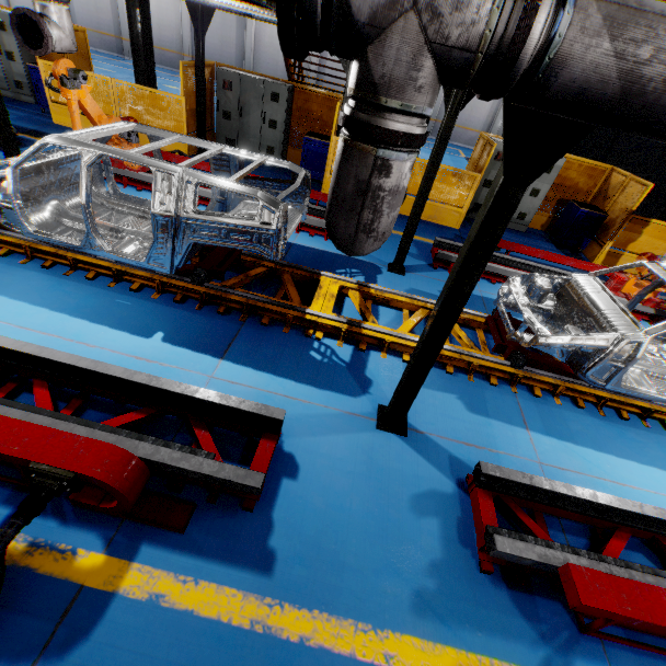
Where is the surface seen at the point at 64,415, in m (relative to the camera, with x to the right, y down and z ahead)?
(-2.37, 0.73, 3.10)

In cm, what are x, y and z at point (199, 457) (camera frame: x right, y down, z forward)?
(-112, 105, 298)

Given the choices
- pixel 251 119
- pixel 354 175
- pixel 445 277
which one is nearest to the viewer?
pixel 354 175

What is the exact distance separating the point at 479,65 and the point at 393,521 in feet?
11.3

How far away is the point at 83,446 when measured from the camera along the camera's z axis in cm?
263

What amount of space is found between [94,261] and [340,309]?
367 centimetres

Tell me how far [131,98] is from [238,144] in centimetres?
290

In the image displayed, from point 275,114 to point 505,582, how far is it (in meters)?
11.5

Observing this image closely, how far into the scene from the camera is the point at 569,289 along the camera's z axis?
548 cm

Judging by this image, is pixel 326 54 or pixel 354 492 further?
pixel 326 54

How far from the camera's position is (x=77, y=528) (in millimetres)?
2752

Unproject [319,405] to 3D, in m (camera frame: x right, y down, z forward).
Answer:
(-0.16, 0.85, 4.14)

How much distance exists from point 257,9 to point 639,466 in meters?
6.87

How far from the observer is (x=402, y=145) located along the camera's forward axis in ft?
6.21

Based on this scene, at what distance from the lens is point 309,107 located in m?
10.5

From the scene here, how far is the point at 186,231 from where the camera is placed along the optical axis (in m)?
4.25

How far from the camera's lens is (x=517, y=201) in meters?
2.44

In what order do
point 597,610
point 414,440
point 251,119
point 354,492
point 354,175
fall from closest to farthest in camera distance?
point 354,175 → point 597,610 → point 354,492 → point 414,440 → point 251,119

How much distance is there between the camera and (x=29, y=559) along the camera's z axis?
255 cm

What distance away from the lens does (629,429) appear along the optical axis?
492 cm

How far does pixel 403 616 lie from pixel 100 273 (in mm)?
5616

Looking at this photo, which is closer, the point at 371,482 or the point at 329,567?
the point at 329,567

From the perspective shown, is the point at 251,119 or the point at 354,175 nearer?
the point at 354,175
